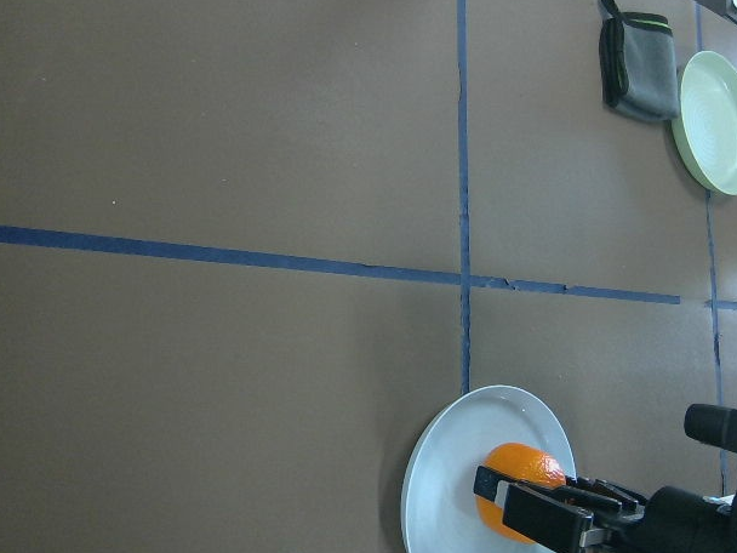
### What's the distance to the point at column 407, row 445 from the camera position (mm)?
446 mm

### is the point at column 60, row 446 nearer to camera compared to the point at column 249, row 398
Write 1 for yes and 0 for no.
1

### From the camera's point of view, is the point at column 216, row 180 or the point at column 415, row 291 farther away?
the point at column 415, row 291

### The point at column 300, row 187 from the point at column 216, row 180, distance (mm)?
62 mm

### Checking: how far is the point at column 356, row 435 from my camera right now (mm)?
424 mm

